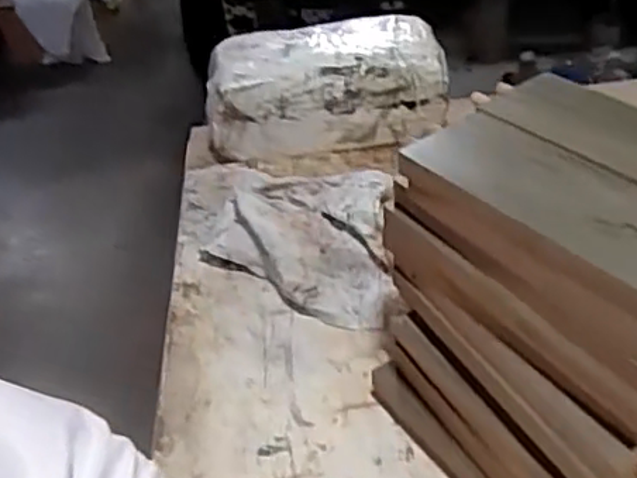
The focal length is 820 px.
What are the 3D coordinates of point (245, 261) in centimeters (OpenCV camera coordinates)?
(-6.5, 2.0, 74.7)

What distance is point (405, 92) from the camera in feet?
2.915

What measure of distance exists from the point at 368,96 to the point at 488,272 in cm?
48.6

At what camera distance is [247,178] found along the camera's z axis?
0.777 m

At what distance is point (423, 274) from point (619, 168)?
130mm

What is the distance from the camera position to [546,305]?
16.06 inches

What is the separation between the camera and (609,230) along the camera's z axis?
39.1 centimetres

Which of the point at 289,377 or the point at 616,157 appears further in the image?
the point at 289,377

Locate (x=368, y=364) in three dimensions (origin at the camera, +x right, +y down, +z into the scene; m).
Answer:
(0.039, 0.097, 0.638)

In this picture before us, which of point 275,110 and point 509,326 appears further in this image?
point 275,110

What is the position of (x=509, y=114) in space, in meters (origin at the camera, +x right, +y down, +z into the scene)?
(0.115, -0.075, 0.493)

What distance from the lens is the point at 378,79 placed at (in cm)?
88.9

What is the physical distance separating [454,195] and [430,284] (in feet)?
0.231

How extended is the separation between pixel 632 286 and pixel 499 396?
0.124 metres

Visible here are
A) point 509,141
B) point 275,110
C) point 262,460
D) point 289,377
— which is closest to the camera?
point 509,141

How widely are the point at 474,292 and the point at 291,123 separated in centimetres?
48.6

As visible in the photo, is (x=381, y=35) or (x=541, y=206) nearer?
(x=541, y=206)

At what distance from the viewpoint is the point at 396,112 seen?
0.900m

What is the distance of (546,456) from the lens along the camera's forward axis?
423 mm

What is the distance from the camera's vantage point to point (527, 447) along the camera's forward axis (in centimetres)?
43.8

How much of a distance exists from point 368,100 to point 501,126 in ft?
1.403

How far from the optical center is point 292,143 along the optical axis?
910 millimetres

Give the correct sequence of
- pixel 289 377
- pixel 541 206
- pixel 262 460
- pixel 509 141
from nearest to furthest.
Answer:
pixel 541 206
pixel 509 141
pixel 262 460
pixel 289 377
